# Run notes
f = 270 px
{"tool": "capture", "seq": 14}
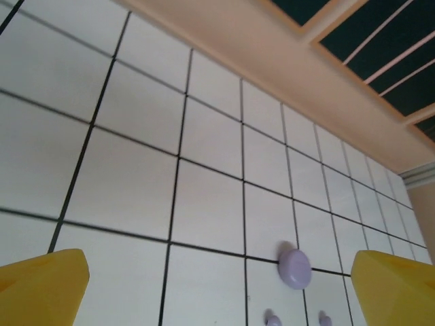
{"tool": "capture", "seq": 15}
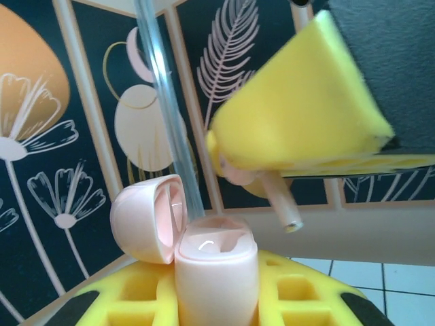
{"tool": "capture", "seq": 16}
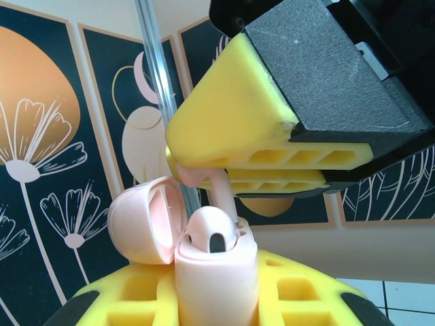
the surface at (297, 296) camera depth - 7 cm
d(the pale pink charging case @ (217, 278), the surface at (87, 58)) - 73 cm
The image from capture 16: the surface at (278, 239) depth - 77 cm
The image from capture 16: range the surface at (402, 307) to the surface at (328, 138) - 61 cm
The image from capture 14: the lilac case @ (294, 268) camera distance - 33 cm
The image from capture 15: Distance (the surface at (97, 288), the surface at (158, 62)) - 82 cm
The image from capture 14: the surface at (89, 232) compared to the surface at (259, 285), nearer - The surface at (89, 232)
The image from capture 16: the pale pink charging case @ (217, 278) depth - 6 cm
